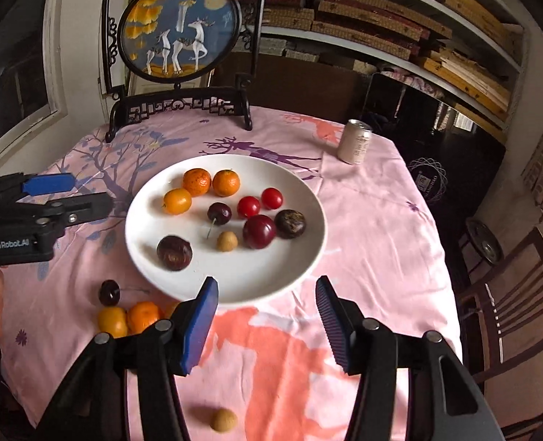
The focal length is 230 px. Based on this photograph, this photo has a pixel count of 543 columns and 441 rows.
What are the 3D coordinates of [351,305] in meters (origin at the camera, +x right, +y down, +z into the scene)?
(0.035, 0.036, 0.088)

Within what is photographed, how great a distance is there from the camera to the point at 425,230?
1.098 ft

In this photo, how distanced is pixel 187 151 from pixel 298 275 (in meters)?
0.331

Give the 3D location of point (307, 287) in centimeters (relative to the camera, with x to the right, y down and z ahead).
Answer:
(4.2, 7.7, 25.0)

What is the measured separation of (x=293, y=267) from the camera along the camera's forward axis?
24.7 centimetres

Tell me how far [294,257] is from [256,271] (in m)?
0.049

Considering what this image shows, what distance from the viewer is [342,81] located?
0.945 metres

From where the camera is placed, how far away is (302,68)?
0.964 m

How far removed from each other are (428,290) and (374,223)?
0.139 metres

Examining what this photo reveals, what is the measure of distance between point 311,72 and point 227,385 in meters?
1.239

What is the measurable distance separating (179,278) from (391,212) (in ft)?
1.146

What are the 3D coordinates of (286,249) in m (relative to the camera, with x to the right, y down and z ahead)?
(0.019, 0.036, 0.278)

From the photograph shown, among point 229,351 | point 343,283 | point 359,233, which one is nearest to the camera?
point 229,351

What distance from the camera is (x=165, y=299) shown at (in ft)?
0.703

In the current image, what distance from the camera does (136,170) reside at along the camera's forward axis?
364 mm

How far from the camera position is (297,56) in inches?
38.90

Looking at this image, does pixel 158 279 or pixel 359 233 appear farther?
pixel 359 233

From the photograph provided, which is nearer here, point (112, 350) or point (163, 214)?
point (112, 350)

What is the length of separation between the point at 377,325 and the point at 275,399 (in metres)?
0.157

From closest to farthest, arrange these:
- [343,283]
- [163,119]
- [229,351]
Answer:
[229,351] < [343,283] < [163,119]

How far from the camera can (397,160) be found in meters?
0.513

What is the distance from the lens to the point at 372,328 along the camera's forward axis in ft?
0.229

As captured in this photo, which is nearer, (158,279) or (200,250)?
(158,279)
